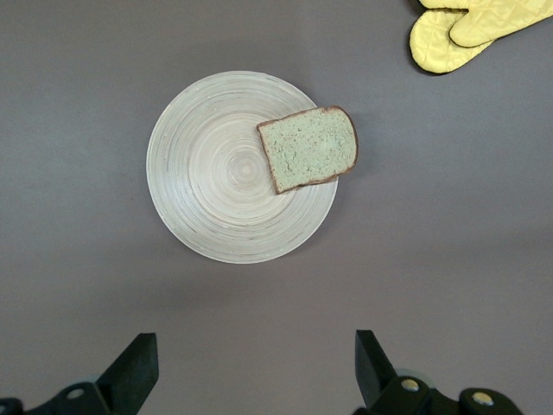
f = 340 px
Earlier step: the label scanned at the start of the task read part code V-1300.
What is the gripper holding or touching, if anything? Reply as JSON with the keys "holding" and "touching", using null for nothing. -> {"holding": null, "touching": null}
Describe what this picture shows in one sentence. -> A slice of bread rests partly over the edge of a round pale plate on a grey surface, with yellow quilted oven mitts at the top right and two black gripper fingers at the bottom.
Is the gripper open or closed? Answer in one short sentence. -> The gripper is open.
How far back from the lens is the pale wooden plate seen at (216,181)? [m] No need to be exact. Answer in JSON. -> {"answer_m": 0.56}
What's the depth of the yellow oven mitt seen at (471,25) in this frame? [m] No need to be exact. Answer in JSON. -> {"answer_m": 0.50}
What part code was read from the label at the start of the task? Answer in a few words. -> V-1300
